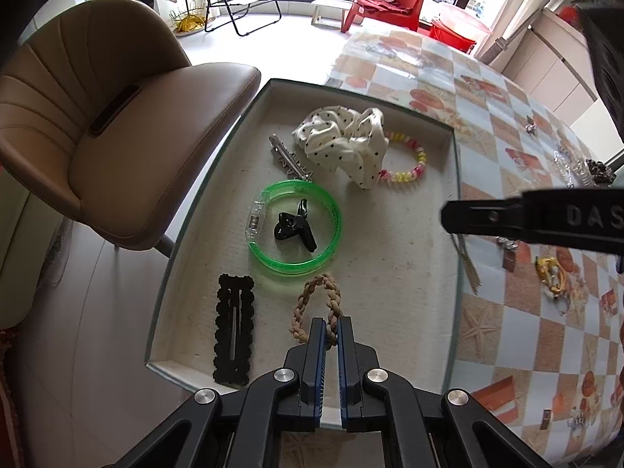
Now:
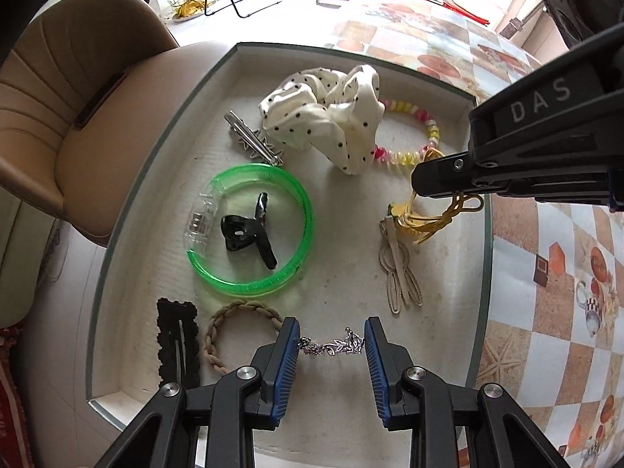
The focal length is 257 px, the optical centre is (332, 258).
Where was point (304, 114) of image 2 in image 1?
[336, 145]
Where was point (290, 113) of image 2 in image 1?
[325, 144]
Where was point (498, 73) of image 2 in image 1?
[477, 101]
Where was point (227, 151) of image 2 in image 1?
[268, 166]
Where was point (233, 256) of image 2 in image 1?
[281, 244]
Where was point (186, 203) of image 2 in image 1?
[238, 204]
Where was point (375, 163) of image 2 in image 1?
[380, 180]
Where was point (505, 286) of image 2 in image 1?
[477, 270]
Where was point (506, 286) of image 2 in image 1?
[478, 270]
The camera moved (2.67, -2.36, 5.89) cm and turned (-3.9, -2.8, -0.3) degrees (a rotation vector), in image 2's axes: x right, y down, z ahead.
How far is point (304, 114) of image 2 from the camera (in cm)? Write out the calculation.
In image 1: (336, 145)
Lens distortion: too large to triangulate
Depth ≈ 11.7 cm
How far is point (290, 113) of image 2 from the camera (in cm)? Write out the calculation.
In image 1: (325, 144)
Lens distortion: too large to triangulate
Depth ≈ 12.0 cm
